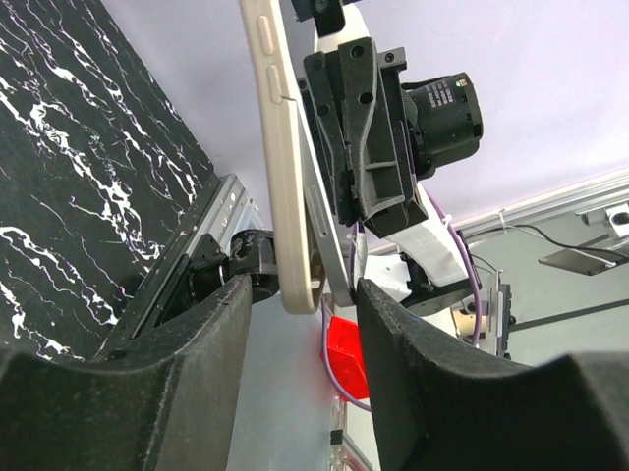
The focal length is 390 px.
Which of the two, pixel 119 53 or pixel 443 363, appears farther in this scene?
pixel 119 53

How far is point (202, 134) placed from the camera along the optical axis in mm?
695

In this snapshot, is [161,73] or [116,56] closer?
[116,56]

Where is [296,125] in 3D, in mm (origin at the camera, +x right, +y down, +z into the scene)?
(-4, -37, 124)

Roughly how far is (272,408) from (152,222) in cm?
35.8

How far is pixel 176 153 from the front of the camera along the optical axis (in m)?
0.618

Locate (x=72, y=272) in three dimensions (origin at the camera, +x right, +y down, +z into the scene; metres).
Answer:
(-0.236, 0.034, 0.384)

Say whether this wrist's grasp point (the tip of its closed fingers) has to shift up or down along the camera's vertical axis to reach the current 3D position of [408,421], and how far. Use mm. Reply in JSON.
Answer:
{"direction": "down", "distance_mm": 17}

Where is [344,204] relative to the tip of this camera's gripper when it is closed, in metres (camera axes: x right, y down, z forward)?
(0.020, -0.034, 0.035)

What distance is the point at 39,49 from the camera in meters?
0.435

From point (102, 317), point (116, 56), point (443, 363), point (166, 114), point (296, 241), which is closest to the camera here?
point (443, 363)

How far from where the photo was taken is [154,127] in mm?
587

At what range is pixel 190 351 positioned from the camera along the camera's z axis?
0.251ft

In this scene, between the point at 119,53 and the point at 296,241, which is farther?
the point at 119,53

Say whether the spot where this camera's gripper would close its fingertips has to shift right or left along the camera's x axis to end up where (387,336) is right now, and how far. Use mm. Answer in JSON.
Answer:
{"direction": "right", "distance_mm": 21}

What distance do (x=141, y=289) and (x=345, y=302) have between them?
1.251 ft

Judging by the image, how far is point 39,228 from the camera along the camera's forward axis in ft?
1.208

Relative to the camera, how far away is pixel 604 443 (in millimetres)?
31

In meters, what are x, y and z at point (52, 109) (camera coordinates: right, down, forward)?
(-0.285, -0.145, 0.426)

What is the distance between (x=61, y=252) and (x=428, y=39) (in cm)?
56.2

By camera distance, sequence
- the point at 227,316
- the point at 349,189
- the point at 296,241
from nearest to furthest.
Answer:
the point at 227,316 < the point at 296,241 < the point at 349,189

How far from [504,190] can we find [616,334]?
243.6 centimetres

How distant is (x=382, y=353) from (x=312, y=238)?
0.057 m

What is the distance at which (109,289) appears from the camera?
418 millimetres

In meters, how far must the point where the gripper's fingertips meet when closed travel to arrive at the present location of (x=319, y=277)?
0.008

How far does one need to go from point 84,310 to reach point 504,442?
421 millimetres

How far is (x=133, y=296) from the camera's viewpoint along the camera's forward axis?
1.460ft
